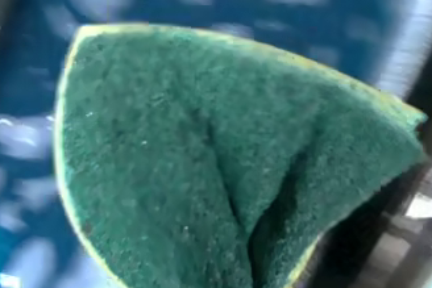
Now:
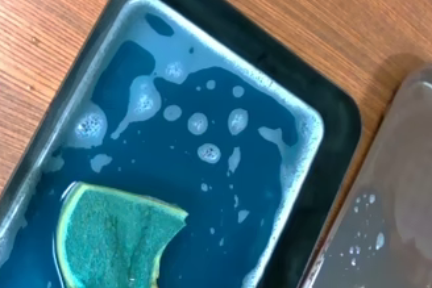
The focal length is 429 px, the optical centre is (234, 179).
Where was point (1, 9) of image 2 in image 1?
out of view
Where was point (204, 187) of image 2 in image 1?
hidden
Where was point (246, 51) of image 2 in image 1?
out of view
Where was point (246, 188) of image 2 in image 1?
hidden
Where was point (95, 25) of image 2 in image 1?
out of view
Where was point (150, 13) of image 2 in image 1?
out of view
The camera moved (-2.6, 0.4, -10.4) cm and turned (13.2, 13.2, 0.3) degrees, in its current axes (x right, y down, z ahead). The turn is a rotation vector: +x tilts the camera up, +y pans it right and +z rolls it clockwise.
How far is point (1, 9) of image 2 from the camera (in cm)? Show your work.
Same point in image 1: out of view, so can't triangulate
Depth ≈ 24.0 cm
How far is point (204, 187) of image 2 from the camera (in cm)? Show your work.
Same point in image 1: hidden, so can't triangulate
Depth ≈ 29.2 cm
